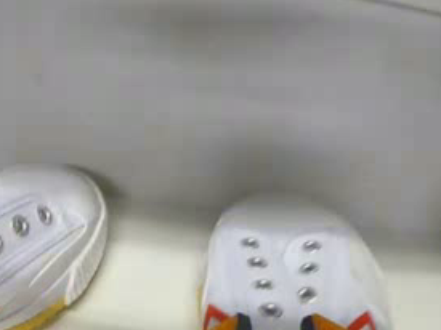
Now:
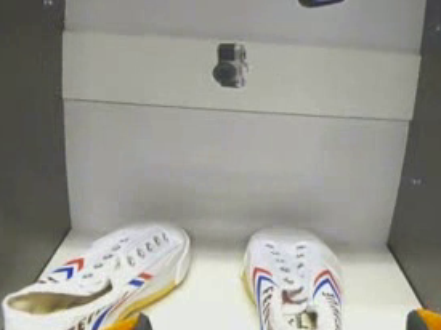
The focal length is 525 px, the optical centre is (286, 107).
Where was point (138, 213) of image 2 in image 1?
[32, 143]
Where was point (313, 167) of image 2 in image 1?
[353, 96]
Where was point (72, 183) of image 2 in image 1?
out of view
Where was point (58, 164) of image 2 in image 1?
out of view
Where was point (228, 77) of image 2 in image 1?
out of view
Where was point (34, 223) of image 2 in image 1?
out of view
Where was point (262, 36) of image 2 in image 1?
out of view
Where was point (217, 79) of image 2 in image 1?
out of view
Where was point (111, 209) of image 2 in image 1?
out of view
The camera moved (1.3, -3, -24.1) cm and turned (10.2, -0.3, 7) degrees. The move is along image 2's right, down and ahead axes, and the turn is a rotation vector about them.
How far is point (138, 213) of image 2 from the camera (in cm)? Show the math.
Match in image 1: (32, 143)
Lens distortion: too large to triangulate
Depth ≈ 52.4 cm
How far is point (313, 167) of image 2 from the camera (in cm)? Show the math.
Match in image 1: (353, 96)
Lens distortion: too large to triangulate
Depth ≈ 52.2 cm
